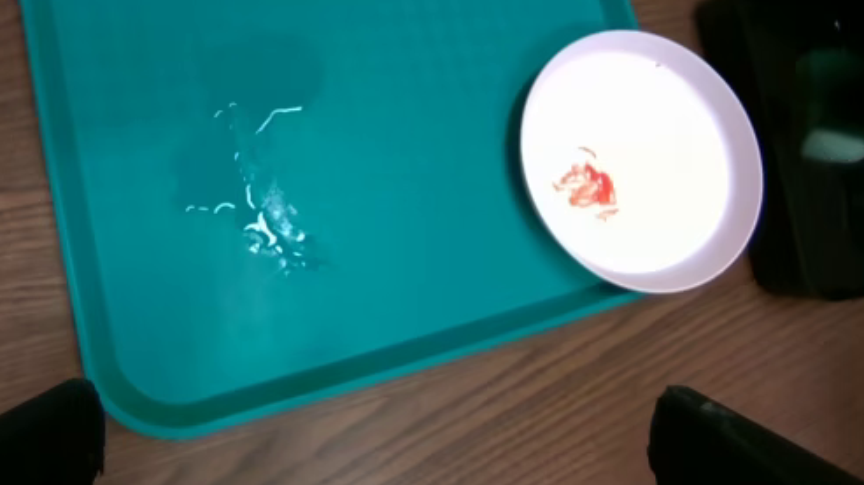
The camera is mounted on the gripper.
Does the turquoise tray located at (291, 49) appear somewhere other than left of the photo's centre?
no
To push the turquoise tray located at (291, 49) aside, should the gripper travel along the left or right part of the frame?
left
